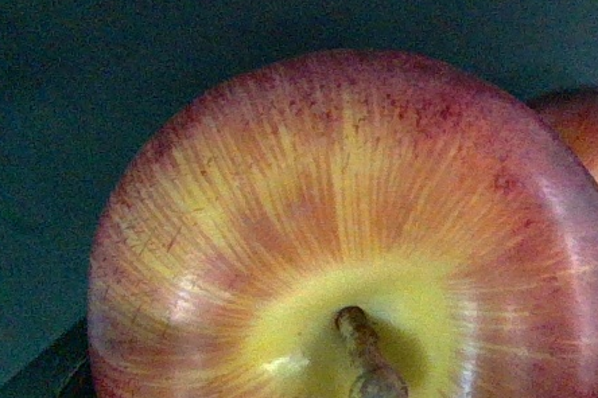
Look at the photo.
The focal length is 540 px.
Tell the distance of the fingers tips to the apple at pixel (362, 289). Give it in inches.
Estimated at 1.4 in.
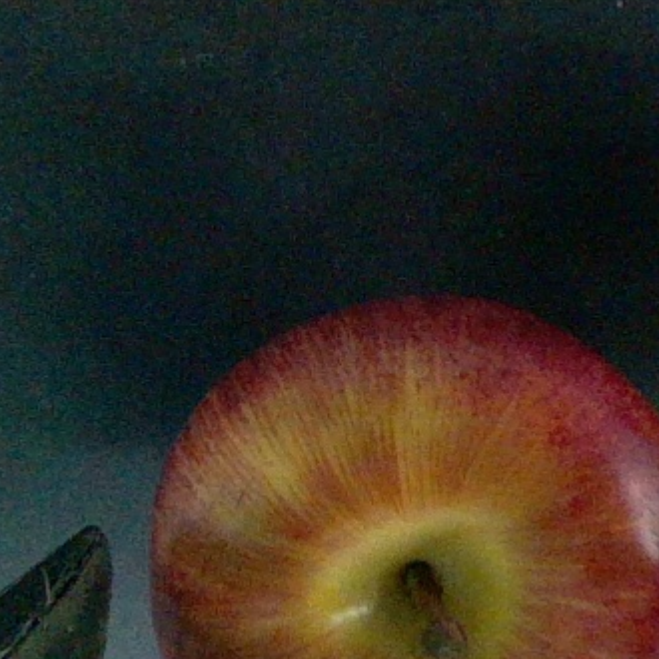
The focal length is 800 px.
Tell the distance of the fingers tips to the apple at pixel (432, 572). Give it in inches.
Estimated at 0.2 in.
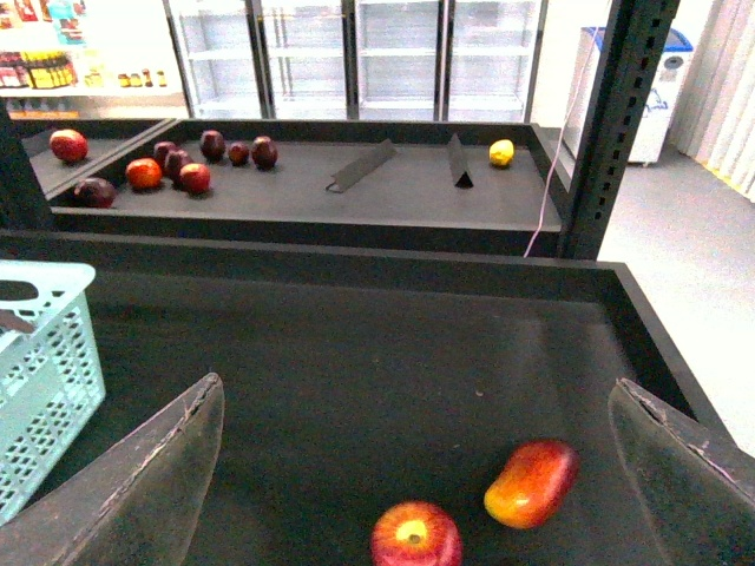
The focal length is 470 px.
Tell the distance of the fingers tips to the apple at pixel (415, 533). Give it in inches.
Estimated at 14.3 in.
